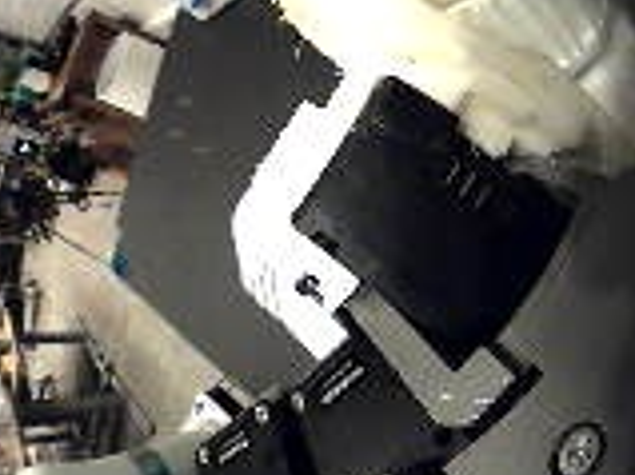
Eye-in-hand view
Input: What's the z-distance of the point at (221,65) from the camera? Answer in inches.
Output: Roughly 17.6 in.
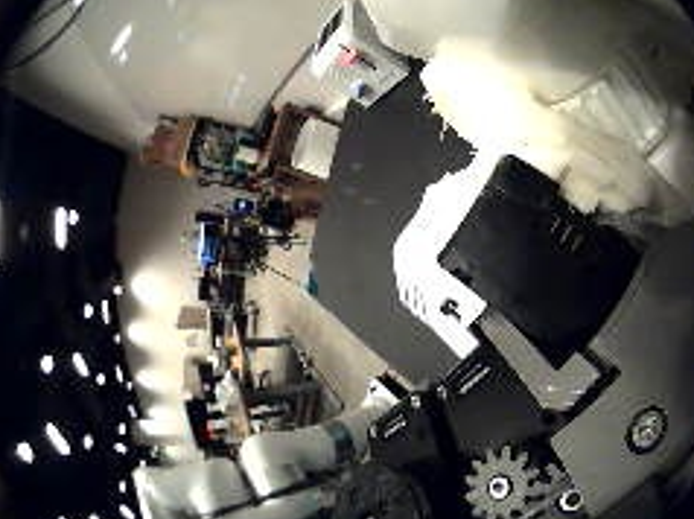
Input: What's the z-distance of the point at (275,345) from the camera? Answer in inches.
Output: Roughly 100.9 in.
